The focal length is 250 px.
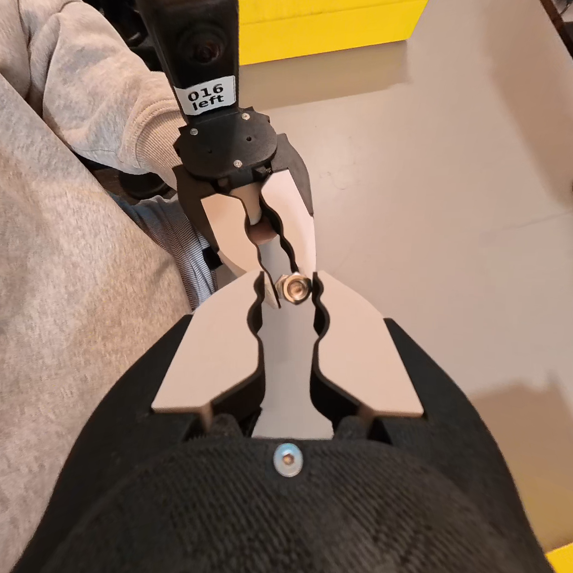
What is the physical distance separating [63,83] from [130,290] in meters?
0.21

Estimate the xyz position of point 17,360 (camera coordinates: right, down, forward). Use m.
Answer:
(-0.200, 0.055, 0.189)

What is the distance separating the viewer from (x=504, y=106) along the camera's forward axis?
362mm

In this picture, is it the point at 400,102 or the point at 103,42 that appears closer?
the point at 103,42

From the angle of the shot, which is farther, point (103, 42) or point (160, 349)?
point (103, 42)

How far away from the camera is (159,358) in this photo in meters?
0.08

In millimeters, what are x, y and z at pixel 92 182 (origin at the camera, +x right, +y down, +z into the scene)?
(-213, -114, 279)

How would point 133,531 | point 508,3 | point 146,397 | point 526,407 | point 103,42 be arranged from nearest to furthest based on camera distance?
point 133,531, point 146,397, point 103,42, point 526,407, point 508,3

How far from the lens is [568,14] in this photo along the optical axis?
0.41 m

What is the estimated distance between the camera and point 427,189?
12.85 inches

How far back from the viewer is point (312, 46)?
0.36m

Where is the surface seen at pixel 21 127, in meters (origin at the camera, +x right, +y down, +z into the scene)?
(-0.229, -0.138, 0.220)

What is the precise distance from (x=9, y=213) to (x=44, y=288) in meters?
0.06

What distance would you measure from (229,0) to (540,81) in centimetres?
52.0

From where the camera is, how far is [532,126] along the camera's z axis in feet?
1.16

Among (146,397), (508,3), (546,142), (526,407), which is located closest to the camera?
(146,397)

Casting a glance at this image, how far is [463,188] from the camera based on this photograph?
0.33 metres

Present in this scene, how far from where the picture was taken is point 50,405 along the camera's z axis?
0.623 feet

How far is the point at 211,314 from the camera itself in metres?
0.10

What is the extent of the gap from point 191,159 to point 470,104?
1.377 ft

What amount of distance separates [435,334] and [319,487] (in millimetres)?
288

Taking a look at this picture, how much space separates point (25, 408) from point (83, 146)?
257mm

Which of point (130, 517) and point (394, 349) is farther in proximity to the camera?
point (394, 349)
